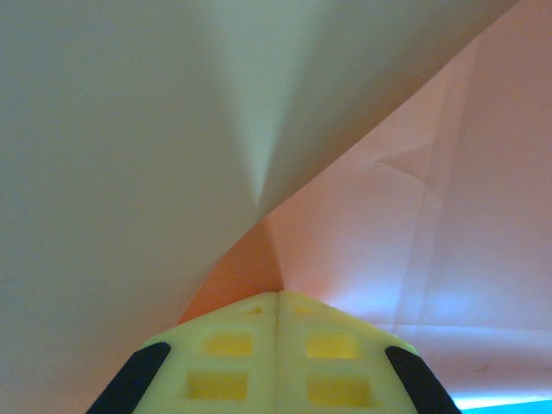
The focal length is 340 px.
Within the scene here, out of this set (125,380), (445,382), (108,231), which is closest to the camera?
(125,380)

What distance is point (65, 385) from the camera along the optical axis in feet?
0.297

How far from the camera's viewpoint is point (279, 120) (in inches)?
2.83

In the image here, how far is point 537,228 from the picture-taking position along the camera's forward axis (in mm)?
94

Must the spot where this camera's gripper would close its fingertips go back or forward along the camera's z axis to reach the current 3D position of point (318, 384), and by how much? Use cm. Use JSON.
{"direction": "back", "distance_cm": 3.6}

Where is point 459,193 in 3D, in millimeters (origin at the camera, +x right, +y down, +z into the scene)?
(48, -3, 86)

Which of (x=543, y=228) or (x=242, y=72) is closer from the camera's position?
(x=242, y=72)

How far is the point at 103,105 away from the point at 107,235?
1.12 inches

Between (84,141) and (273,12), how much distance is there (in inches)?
1.78

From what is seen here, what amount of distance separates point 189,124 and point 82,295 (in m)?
0.049

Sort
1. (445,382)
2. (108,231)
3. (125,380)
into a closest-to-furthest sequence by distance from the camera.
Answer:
(125,380), (108,231), (445,382)

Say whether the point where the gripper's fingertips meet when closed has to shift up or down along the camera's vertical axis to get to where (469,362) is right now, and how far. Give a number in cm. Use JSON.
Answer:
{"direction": "down", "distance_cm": 2.4}

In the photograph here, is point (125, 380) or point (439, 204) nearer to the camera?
point (125, 380)

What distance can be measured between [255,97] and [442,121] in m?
0.044

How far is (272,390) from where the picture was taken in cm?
5.3

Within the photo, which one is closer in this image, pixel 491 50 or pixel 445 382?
pixel 491 50

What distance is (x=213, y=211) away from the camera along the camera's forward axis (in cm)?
7.8

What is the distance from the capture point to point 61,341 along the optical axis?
0.085 metres

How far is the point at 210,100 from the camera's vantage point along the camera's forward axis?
68 millimetres

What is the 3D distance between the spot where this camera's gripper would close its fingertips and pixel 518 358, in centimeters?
8.8

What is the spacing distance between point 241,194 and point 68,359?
64mm

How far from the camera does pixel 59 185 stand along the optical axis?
0.070 m

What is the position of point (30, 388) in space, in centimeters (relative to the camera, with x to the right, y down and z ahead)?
(-6.5, 4.9, 8.9)

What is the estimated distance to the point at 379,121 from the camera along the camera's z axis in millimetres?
76

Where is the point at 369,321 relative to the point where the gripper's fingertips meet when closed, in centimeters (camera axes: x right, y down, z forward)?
(2.7, 0.5, 0.5)

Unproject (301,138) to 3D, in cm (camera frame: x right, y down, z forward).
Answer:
(0.6, -1.5, 7.4)
